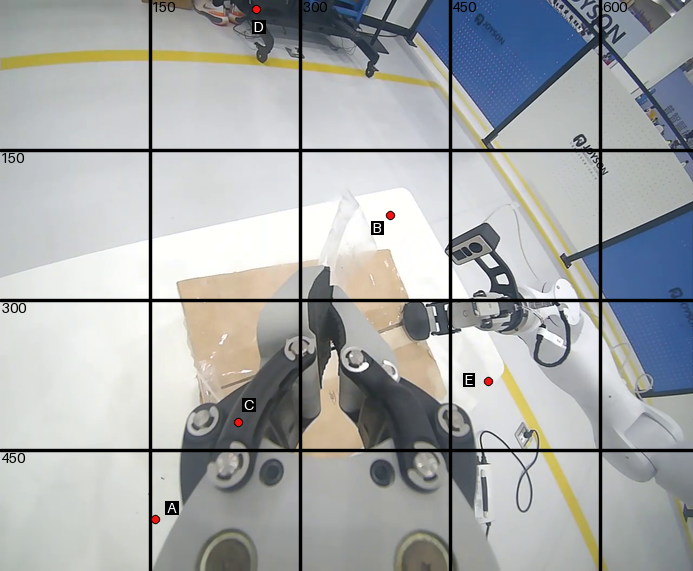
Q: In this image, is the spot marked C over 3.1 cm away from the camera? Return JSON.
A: {"result": true}
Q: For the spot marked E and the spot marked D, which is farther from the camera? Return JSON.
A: {"result": "spot marked D"}
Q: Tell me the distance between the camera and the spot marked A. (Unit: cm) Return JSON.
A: {"result_cm": 31.2}
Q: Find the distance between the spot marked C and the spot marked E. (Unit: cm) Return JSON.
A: {"result_cm": 75.6}
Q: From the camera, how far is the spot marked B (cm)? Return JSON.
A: {"result_cm": 69.3}
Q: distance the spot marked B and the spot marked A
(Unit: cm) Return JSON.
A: {"result_cm": 74.1}
